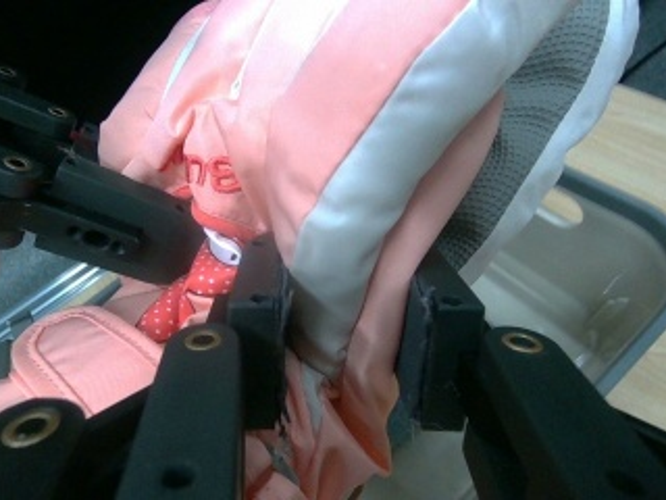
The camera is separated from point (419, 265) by 86 millimeters.
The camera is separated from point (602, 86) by 102 millimeters.
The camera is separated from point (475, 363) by 73 millimeters.
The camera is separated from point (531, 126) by 103 millimeters.
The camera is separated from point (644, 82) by 1218 millimeters.
